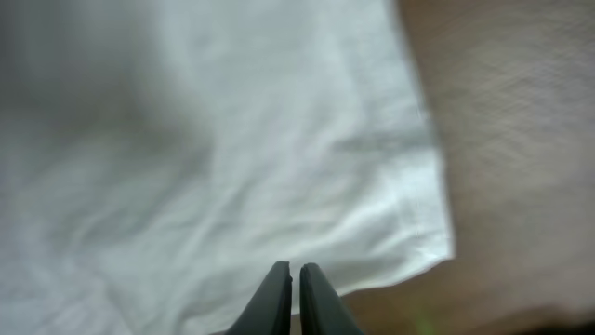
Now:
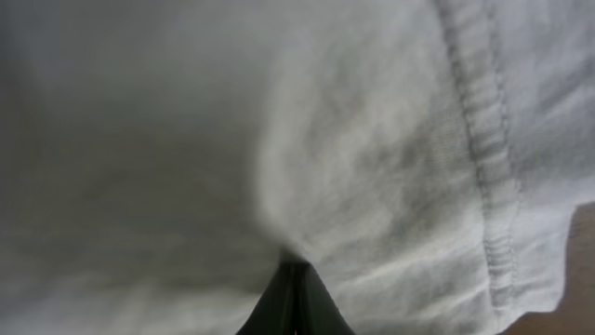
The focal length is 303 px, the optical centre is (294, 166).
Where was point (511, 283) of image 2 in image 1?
[425, 230]
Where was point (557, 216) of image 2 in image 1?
[435, 184]
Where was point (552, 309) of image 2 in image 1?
[453, 257]
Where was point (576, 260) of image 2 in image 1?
[456, 217]
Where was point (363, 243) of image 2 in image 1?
[334, 198]
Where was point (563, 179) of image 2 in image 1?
[428, 159]
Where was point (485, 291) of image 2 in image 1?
[408, 238]
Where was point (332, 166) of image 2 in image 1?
[317, 148]
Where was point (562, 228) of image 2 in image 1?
[441, 193]
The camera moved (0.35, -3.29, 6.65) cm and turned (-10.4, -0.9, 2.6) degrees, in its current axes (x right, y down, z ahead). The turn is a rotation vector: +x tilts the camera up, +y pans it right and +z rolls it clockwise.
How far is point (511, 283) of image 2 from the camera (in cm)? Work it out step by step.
In image 1: (425, 230)
Lens distortion: small
Without the rotation = (425, 230) rotated by (10.4, 0.9, -2.6) degrees = (430, 168)
Shift in y = 168 − 283 = -115 px
Pixels from centre = 168 − 166 = 2 px
Depth = (focal length × move down − pixels from centre × move ahead) / shift = (303 × (-3.29) − 2 × 6.65) / (-115) = (-996.87 − 13.3) / (-115) = -1010.17 / (-115) = 8.8 cm
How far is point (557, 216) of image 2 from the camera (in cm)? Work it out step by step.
In image 1: (435, 184)
Lens distortion: small
Without the rotation = (435, 184) rotated by (10.4, 0.9, -2.6) degrees = (441, 122)
Shift in x = 441 − 557 = -116 px
Pixels from centre = 441 − 294 = 147 px
Depth = (focal length × move right − pixels from centre × move ahead) / shift = (303 × 0.35 − 147 × 6.65) / (-116) = (106.05 − 977.55) / (-116) = -871.5 / (-116) = 7.5 cm
